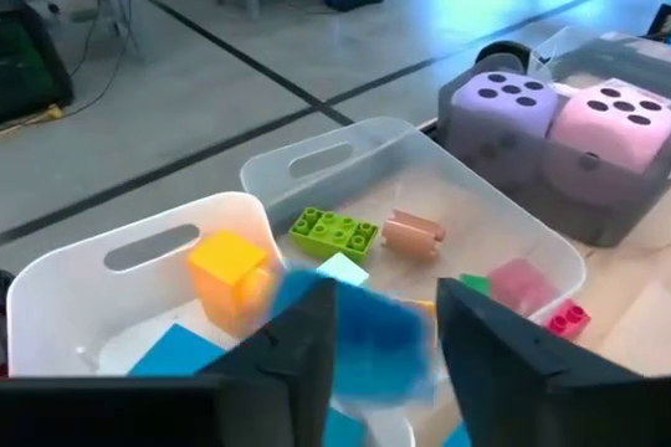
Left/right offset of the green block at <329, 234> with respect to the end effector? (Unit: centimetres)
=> Roughly 3.1 cm to the left.
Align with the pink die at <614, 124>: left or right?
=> Hmm, right.
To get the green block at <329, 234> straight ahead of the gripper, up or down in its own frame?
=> You'd move down.
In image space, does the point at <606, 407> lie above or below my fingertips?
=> The point at <606, 407> appears below the fingertips in the image.
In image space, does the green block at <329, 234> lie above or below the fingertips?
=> In the image, the green block at <329, 234> is above the fingertips.
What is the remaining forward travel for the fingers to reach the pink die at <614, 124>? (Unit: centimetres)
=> Estimated 23.1 cm.
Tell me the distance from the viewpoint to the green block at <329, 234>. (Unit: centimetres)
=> Roughly 31.5 cm from the viewpoint.
